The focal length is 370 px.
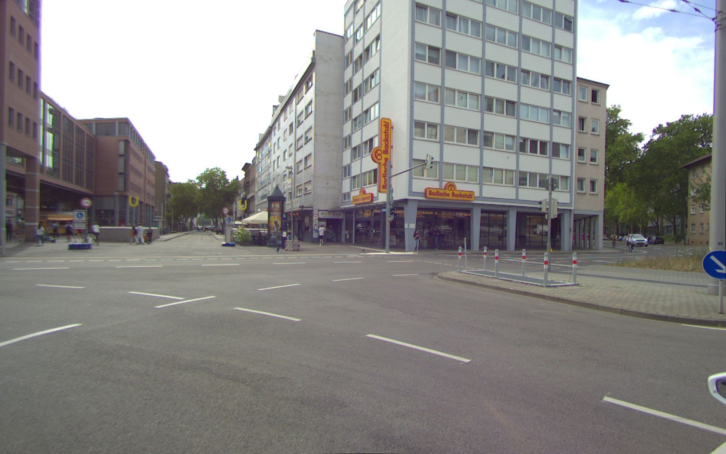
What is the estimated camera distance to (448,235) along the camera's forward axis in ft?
107

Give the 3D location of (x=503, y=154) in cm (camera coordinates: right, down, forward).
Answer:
(1163, -606, 3136)

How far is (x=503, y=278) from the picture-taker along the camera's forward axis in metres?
12.4

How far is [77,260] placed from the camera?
1593 cm

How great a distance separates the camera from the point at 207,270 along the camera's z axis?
43.2ft

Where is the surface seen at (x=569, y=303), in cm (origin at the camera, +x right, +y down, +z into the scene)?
(495, 172, 906)

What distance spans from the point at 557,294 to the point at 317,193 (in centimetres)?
3213

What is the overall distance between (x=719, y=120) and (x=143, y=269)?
18.5 metres

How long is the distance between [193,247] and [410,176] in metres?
16.5

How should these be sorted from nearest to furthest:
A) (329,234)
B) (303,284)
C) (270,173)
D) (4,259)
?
(303,284) → (4,259) → (329,234) → (270,173)

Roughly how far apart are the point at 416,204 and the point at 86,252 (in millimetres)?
22659

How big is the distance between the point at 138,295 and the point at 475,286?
8845 millimetres

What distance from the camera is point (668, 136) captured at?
66.5m

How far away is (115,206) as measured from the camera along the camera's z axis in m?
67.5

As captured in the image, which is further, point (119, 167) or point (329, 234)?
point (119, 167)

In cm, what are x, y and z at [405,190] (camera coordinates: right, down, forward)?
(290, -278, 2751)

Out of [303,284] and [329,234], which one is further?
[329,234]

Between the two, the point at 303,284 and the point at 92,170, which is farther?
the point at 92,170

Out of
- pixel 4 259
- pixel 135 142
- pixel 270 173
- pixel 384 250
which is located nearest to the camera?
pixel 4 259

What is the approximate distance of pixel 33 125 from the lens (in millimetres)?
30995

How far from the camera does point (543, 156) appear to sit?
33201 millimetres

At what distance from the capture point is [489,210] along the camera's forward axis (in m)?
35.0

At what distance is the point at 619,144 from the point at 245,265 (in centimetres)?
7289
